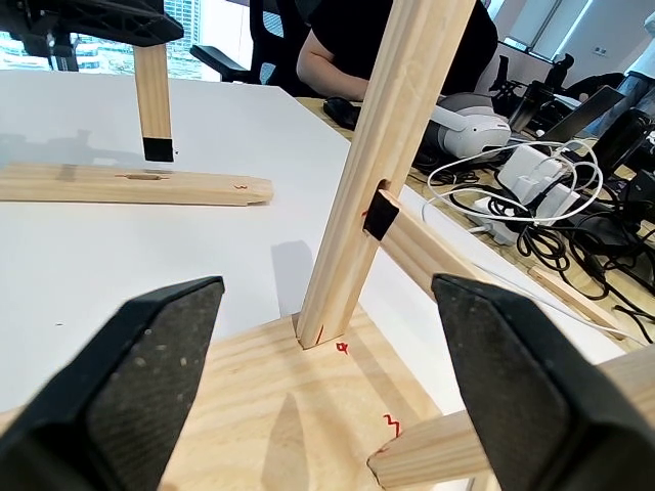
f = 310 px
Prompt: At what distance from the camera does the surface at column 213, row 187 appear, in millimetres?
Response: Looks like 330mm.

Prompt: At what distance from the camera does the surface at column 639, row 280 appear, in millimetres?
Response: Looks like 536mm.

Prompt: At what distance from the camera does the surface at column 500, row 231 appear, in millimetres?
Response: Looks like 473mm.

